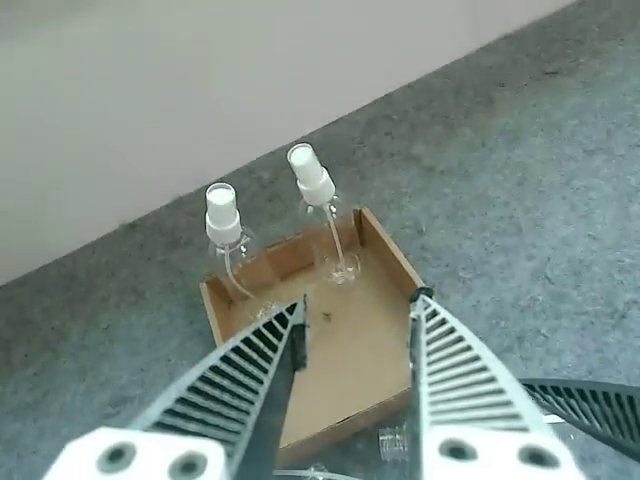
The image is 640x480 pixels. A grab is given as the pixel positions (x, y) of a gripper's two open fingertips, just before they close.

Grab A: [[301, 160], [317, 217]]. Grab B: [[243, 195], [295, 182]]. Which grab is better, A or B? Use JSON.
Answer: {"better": "A", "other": "finger_hits_object"}

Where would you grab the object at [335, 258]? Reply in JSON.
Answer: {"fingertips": [[286, 188], [343, 179]]}

